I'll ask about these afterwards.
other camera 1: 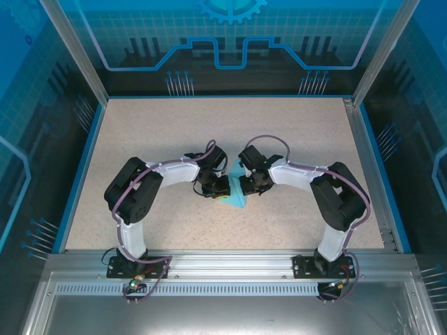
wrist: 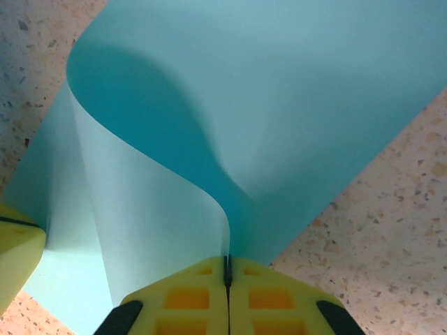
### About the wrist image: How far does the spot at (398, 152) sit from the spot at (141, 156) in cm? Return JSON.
{"answer_cm": 8.5}

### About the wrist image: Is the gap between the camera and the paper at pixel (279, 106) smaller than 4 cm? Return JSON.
{"answer": false}

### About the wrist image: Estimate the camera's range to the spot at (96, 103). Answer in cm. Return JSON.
{"answer_cm": 9.8}

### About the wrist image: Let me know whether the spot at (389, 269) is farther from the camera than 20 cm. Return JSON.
{"answer": false}

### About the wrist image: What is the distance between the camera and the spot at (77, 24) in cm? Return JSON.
{"answer_cm": 9.4}

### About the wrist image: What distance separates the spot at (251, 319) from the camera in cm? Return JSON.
{"answer_cm": 5.7}

